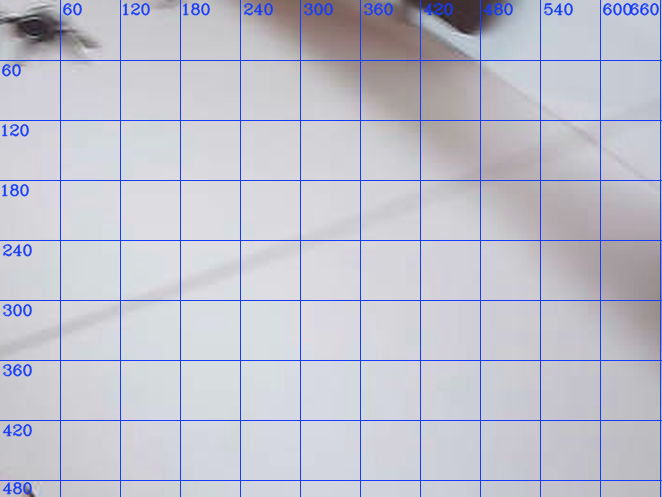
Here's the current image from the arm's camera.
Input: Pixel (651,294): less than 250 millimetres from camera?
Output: No.
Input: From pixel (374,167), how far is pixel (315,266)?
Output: 119 millimetres.
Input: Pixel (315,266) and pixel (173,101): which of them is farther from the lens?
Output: Pixel (173,101).
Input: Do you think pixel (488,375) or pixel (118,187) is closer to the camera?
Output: Pixel (488,375).
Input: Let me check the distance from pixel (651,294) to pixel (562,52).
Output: 319 millimetres.
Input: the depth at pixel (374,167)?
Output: 599 millimetres.
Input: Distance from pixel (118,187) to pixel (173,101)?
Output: 111 millimetres.
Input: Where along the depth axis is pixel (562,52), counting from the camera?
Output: 783 millimetres.
